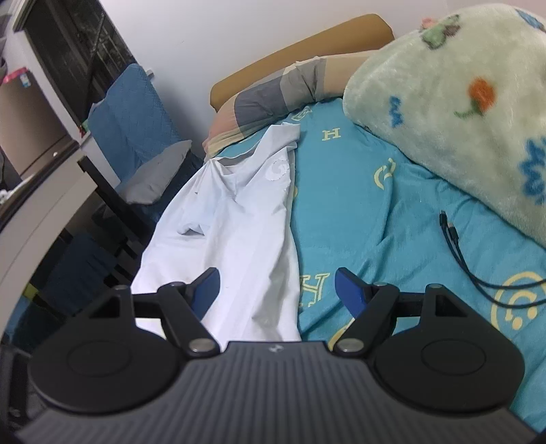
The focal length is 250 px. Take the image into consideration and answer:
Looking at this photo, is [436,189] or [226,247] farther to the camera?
[226,247]

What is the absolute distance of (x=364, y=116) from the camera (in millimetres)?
421

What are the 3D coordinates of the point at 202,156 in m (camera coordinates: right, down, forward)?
(-0.430, -0.325, 1.391)

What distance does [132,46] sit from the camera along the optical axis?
993 mm

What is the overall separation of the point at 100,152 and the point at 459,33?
2.047m

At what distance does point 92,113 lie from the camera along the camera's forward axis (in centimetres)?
120.8

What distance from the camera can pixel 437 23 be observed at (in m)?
0.246

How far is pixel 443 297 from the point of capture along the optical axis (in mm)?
75

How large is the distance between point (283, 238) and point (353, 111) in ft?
0.968

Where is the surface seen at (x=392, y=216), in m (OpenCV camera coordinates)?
(0.146, 0.004, 0.300)

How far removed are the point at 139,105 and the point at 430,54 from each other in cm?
122.2

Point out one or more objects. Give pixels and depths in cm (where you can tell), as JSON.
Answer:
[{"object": "pillow", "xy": [273, 95], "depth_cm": 71.3}, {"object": "black cable", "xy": [454, 246]}, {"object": "green fleece blanket", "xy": [454, 113], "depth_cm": 23.3}, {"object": "teal sheet", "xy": [345, 191], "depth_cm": 37.8}]

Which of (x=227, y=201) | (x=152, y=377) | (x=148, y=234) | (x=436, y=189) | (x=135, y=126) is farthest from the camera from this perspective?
(x=135, y=126)

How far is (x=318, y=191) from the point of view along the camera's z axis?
1.320 feet

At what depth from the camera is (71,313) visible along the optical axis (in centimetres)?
81.1

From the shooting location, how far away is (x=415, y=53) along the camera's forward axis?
0.276m

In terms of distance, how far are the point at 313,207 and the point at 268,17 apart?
97.8 centimetres

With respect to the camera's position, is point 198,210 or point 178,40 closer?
point 198,210
